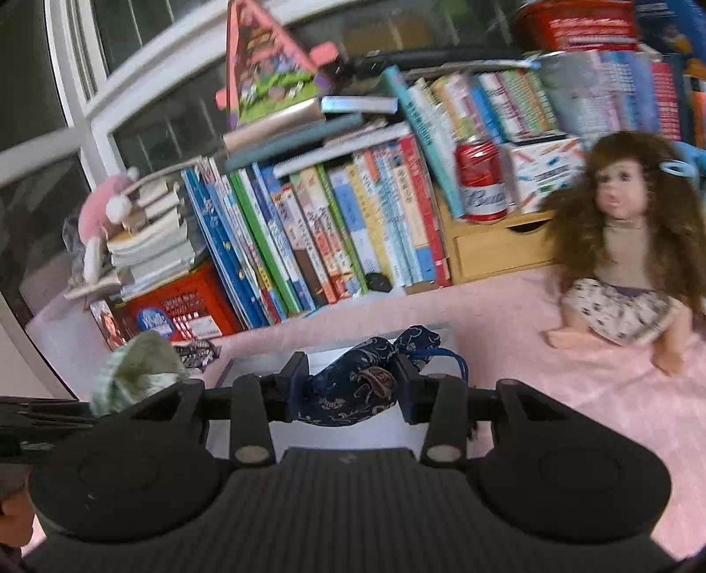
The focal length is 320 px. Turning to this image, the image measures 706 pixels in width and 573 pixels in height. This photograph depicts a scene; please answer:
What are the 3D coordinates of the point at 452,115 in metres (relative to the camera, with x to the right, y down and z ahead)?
(0.148, -0.238, 0.415)

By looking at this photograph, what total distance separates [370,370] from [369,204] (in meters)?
0.384

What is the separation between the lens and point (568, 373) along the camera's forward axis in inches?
10.62

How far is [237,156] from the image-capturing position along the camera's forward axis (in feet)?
1.456

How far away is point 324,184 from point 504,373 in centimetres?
34.3

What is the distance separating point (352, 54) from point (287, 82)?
18.7 centimetres

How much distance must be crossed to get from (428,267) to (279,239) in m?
0.235

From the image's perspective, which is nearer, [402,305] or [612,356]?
[612,356]

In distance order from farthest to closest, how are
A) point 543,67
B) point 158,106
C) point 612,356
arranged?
point 158,106
point 543,67
point 612,356

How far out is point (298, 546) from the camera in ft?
0.114

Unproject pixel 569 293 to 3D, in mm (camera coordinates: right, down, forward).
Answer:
(258, 15, 325)

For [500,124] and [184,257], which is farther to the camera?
[184,257]

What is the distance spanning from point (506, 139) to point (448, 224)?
15.6cm

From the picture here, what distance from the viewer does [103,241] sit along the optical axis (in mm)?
485

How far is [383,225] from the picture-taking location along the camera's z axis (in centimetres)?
49.1

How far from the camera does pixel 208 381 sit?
0.450m

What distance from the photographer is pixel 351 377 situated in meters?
0.129

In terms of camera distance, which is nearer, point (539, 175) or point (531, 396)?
point (531, 396)

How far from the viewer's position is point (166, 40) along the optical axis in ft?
1.553

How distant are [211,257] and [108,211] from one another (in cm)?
22.2

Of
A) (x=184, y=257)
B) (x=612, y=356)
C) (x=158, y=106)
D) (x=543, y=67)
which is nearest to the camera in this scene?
(x=612, y=356)

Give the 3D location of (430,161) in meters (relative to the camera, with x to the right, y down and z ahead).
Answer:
(0.113, -0.167, 0.429)

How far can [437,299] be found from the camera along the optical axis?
0.459 m
